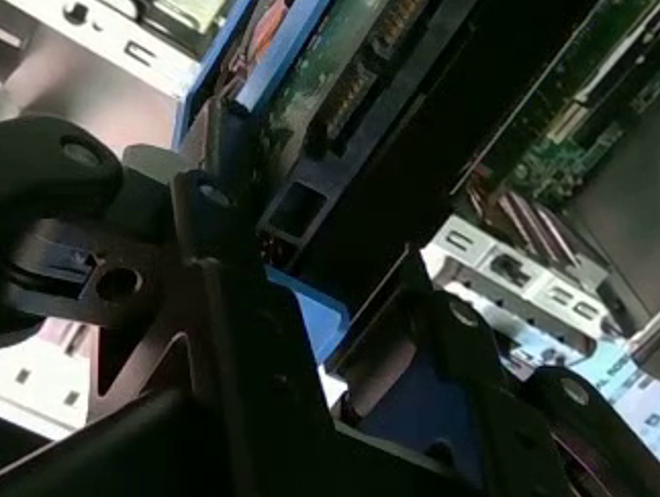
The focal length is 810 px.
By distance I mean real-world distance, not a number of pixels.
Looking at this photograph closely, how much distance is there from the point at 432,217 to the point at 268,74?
0.140ft

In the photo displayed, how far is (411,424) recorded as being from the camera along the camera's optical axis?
0.12 m

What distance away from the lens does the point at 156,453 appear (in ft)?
0.25

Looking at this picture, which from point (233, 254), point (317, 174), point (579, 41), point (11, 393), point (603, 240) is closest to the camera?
point (233, 254)

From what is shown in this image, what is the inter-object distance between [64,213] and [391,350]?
5.6 centimetres

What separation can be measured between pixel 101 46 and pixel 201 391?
0.23 meters

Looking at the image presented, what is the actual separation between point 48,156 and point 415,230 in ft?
0.21

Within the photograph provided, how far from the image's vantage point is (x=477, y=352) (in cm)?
12.0

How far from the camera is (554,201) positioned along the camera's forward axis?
1.678ft

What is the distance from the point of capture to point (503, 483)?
0.299 ft

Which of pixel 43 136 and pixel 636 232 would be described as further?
pixel 636 232

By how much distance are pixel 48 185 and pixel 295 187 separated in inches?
1.84

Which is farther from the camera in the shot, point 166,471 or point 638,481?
point 638,481

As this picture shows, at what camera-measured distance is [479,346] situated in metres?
0.12

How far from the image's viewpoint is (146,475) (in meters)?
0.07

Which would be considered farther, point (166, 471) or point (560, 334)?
point (560, 334)

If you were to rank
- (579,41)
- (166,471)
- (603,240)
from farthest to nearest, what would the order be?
(603,240)
(579,41)
(166,471)

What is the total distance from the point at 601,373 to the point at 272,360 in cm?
50.1

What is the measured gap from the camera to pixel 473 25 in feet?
0.40

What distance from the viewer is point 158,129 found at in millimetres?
477

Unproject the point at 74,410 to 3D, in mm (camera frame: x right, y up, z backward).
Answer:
(-192, -122, -591)

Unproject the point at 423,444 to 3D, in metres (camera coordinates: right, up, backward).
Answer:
(0.012, -0.026, -0.110)

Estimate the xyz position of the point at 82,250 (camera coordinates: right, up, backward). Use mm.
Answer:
(-34, 0, -107)
